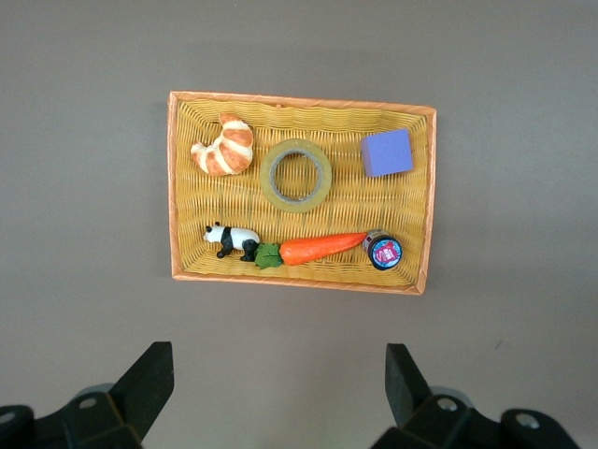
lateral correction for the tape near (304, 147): right
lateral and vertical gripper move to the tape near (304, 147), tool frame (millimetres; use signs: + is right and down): 13, -150
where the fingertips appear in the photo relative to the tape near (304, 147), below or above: below
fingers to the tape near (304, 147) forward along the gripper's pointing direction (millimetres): 397
